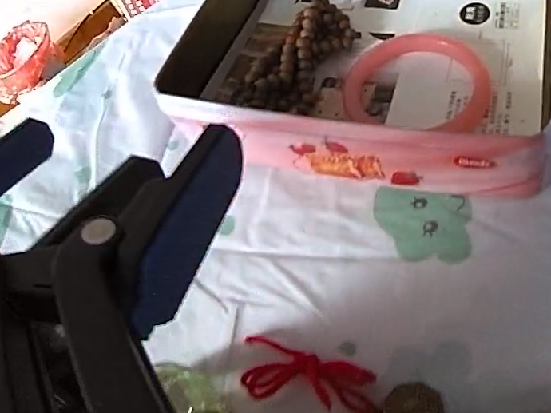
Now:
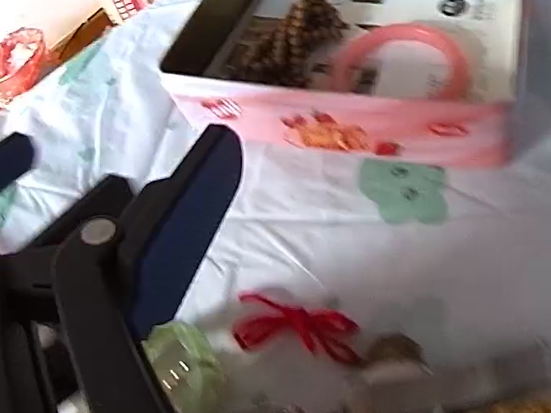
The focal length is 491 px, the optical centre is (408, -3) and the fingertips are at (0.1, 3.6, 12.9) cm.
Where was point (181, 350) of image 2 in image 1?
[186, 397]
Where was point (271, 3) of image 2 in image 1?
[277, 8]
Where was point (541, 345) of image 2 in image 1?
out of view
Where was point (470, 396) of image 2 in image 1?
out of view
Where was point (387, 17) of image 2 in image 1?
[403, 25]
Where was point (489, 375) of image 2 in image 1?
out of view
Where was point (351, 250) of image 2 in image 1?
[366, 289]
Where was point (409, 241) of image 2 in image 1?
[428, 280]
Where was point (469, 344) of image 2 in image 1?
[494, 393]
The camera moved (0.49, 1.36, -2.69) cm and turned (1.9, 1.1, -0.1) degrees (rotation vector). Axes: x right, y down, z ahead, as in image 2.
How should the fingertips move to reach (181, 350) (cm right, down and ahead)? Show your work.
Same point in image 1: (186, 397)
Lens distortion: too large to triangulate
Depth: about 15.2 cm
Right of the camera: about -9.7 cm
Down from the camera: about 15.1 cm
From the fingertips = (right, down, depth) - fingertips = (-9.7, 15.1, 15.2) - (0.1, 3.6, 12.9) = (-9.8, 11.5, 2.3) cm
If I closed now, would that point be between the fingertips? no
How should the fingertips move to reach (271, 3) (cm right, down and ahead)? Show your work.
Same point in image 1: (277, 8)
Lens distortion: small
Corrected for the turn = (277, 8) rotated by (-1.9, -1.1, 0.1) degrees = (267, 24)
Parallax in y = 24 - 3 = 21 px
Pixels from centre = 24 - (-3) = 27 px
Depth = (focal length * move down - pixels from centre * move ahead) / parallax = (491 * 1.36 - 27 * (-2.69)) / 21 = (667.76 - (-72.63)) / 21 = 740.39 / 21 = 35.3 cm
Right of the camera: about -10.1 cm
Down from the camera: about 0.4 cm
From the fingertips = (right, down, depth) - fingertips = (-10.1, 0.4, 35.3) - (0.1, 3.6, 12.9) = (-10.2, -3.2, 22.4) cm
If I closed now, would that point be between the fingertips? no
